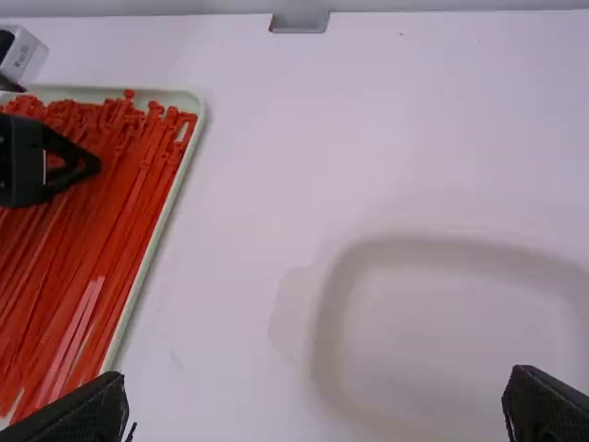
the small grey bracket near (286, 22) left/right from fingers = left 35 mm
the small grey bracket near (286, 22) up/down from approach axis (gripper frame) = up 106 mm
the small grey bracket near (286, 22) approach depth from the gripper tips = 427 mm
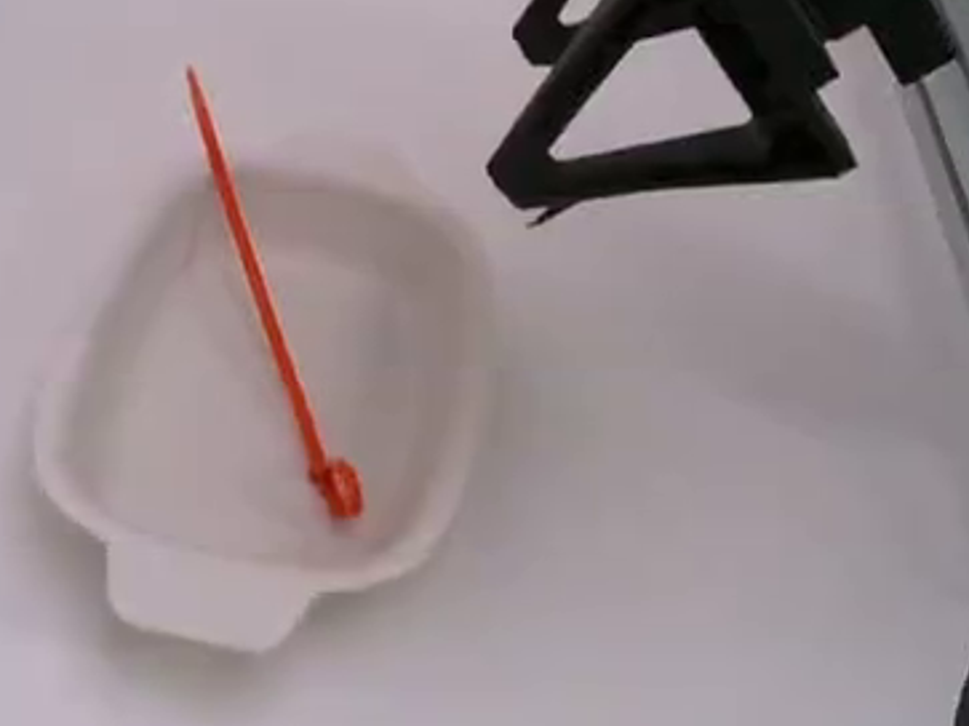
the shallow white dish near (169, 449) left/right from fingers = left 103 mm
the shallow white dish near (169, 449) approach depth from the gripper tips = 250 mm
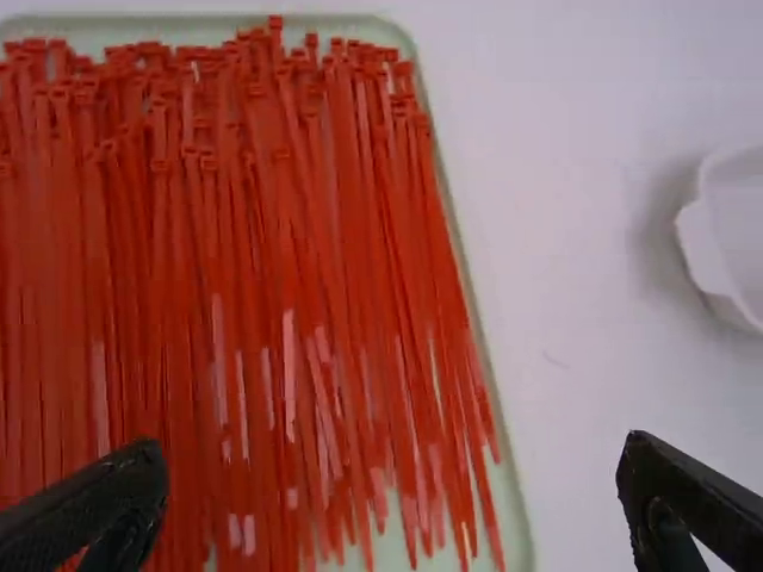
the pale green tray near (88, 32) left/right from fingers = left 183 mm
the pale green tray near (88, 32) approach depth from the gripper tips = 248 mm
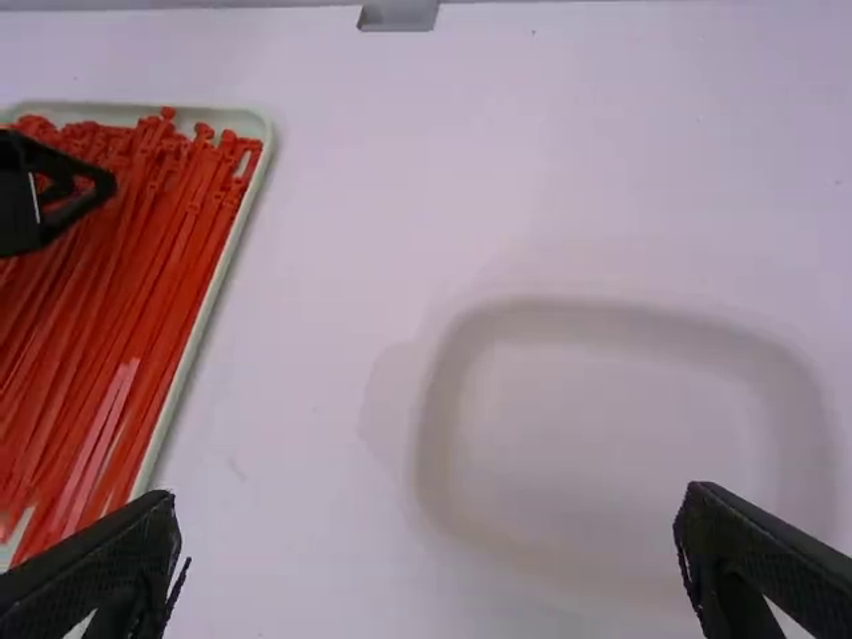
the small grey bracket near (392, 20) left/right from fingers = left 32 mm
the small grey bracket near (392, 20) approach depth from the gripper tips = 419 mm
